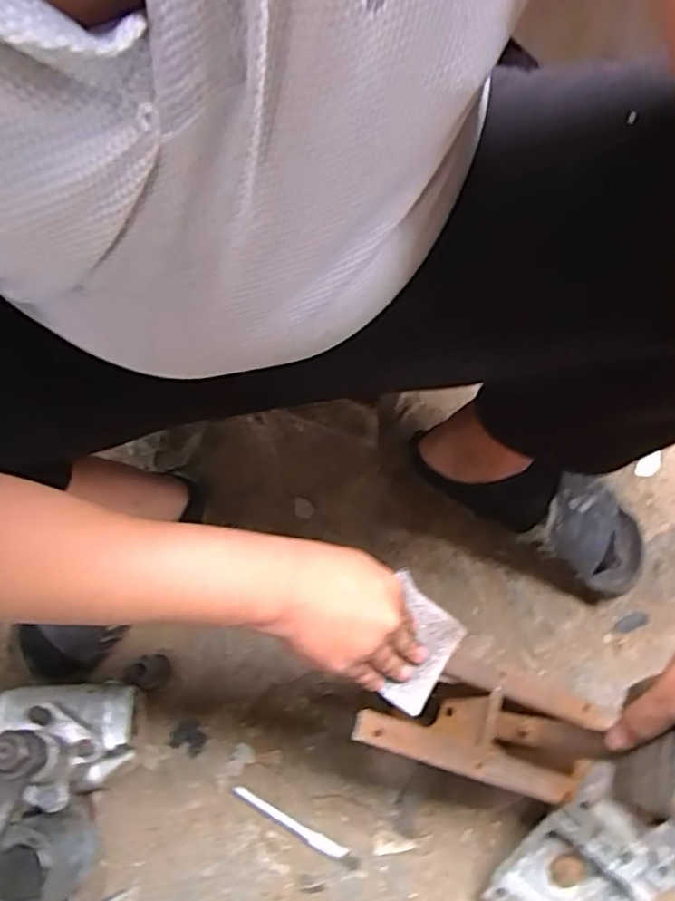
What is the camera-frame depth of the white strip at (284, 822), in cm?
71.9
